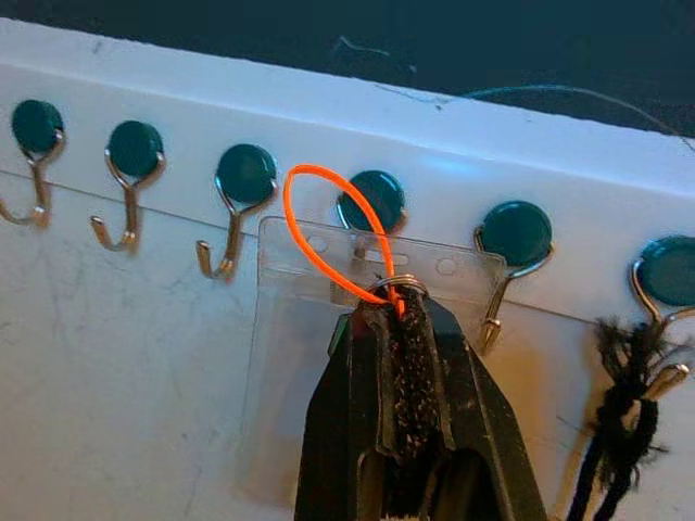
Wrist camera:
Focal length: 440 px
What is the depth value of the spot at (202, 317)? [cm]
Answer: 18.7 cm
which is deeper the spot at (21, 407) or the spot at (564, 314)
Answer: The spot at (21, 407)
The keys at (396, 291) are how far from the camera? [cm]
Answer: 10.2 cm
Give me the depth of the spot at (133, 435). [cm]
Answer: 20.7 cm
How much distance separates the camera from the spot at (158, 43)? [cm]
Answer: 17.8 cm
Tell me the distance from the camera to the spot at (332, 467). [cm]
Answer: 6.4 cm
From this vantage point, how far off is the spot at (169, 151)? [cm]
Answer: 17.7 cm
